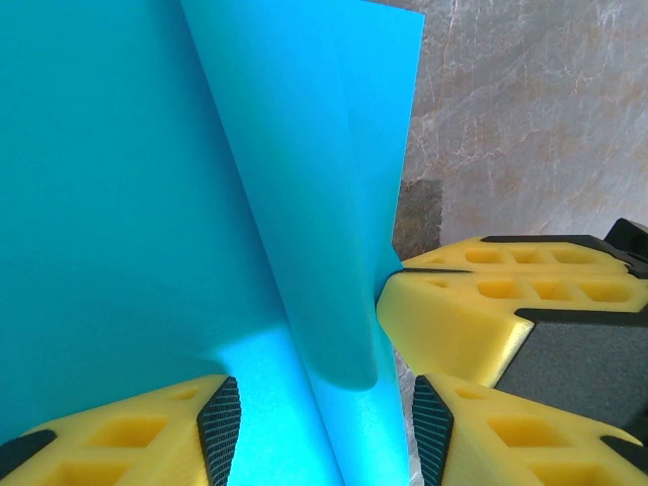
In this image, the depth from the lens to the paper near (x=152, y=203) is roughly 6.8 cm.
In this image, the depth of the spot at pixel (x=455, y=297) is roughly 9.8 cm.
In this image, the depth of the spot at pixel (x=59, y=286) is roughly 6.3 cm.
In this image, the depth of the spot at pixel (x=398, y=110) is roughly 10.1 cm.
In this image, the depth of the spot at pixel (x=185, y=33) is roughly 6.4 cm.
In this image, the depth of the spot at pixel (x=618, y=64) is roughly 20.7 cm.
